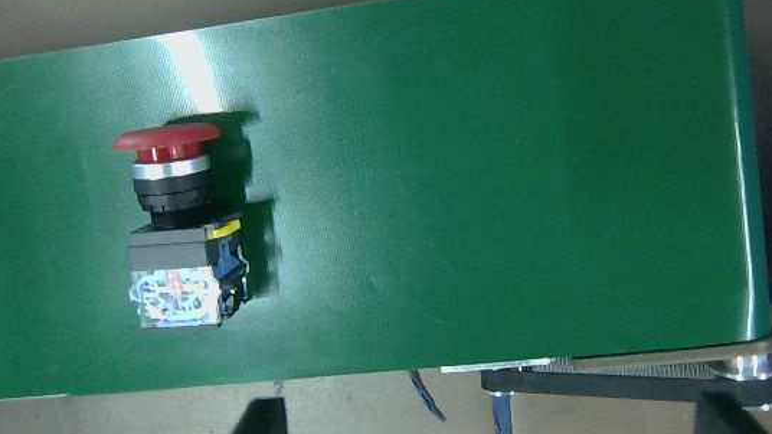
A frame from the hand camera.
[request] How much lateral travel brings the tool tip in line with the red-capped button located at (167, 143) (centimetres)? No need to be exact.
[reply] left by 12 centimetres
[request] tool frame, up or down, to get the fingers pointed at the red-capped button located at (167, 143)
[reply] up
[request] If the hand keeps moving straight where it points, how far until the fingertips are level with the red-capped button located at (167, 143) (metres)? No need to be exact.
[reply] ~0.11 metres
